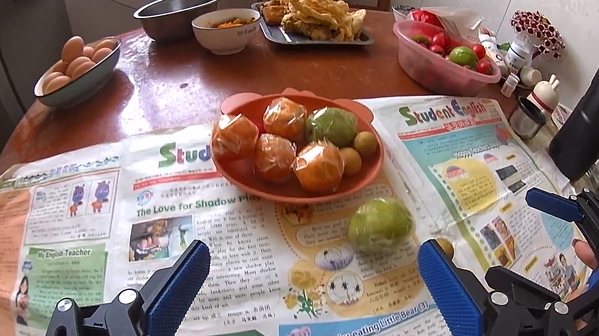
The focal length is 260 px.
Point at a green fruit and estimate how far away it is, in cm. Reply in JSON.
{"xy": [381, 224], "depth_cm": 17.5}
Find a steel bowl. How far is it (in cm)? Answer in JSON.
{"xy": [166, 18], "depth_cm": 33.9}
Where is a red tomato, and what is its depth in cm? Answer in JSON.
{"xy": [484, 67], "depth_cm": 34.6}
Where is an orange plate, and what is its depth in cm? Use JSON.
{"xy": [239, 173], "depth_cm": 21.2}
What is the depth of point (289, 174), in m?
0.209
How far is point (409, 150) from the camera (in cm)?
27.7
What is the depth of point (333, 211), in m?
0.218
